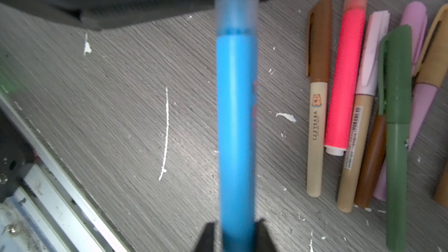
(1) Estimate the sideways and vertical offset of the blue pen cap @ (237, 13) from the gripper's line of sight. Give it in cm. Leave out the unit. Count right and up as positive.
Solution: [0.1, 8.5]
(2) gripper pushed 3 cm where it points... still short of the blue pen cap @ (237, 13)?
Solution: Nope.
